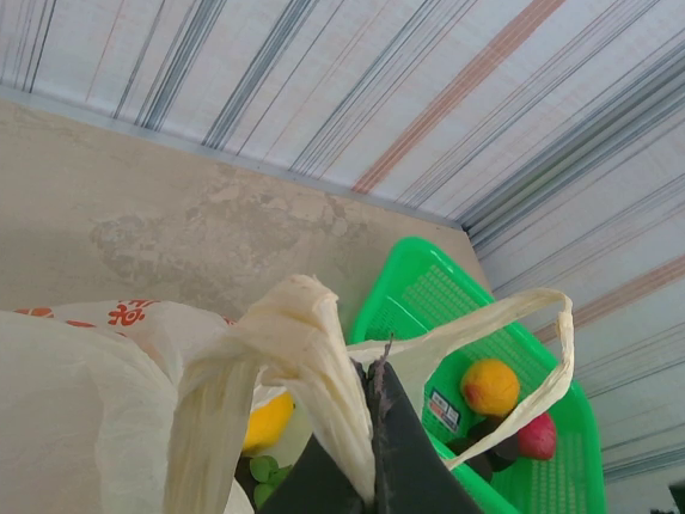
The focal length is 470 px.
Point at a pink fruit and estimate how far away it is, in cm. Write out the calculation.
Pixel: (534, 436)
Edge pixels: (518, 436), (555, 436)
Apparent size = 555 − 518 = 37 px
Physical size ≈ 4.7 cm
Depth = focal length × physical size ÷ apparent size = 470 × 4.7 ÷ 37 = 59.7 cm
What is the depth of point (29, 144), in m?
0.454
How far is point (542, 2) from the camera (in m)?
0.581
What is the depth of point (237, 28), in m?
0.515
